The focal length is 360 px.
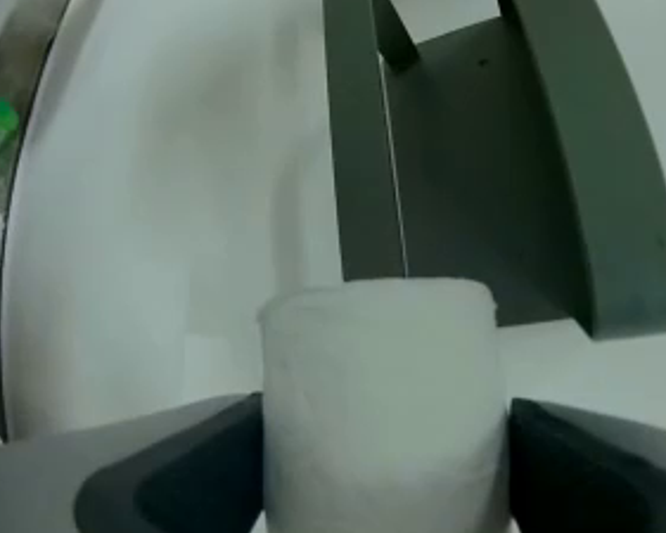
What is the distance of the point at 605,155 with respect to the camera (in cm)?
6.0

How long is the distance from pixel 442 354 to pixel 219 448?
0.051m

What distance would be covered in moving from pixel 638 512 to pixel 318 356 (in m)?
0.066

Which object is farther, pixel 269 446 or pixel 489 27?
pixel 489 27

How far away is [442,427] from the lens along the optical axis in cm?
7.3

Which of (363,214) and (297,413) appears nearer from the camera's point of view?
(297,413)

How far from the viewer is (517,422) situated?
7.6 centimetres

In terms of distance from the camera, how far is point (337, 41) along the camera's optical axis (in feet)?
0.427

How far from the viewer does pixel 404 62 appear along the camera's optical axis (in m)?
0.185

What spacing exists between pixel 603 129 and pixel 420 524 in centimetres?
9.5

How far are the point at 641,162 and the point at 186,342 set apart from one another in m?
0.305

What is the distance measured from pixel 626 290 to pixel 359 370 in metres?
0.057

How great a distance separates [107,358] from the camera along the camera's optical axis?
34.6cm

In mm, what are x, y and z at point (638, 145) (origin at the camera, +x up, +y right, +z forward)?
(24, 63, 56)

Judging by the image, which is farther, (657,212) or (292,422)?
(292,422)

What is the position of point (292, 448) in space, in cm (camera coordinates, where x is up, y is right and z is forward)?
(-4.2, -1.0, 8.0)

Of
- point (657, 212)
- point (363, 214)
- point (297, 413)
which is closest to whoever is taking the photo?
point (657, 212)

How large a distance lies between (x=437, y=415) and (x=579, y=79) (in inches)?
3.24

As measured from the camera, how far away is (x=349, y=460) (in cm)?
7.3

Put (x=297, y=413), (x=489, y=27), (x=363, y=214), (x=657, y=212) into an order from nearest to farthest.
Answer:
(x=657, y=212)
(x=297, y=413)
(x=363, y=214)
(x=489, y=27)

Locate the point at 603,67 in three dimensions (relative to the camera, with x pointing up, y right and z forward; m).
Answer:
(0.044, 0.061, 0.059)

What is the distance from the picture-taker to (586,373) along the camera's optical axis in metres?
0.138

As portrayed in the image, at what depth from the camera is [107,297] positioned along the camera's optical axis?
0.355 m
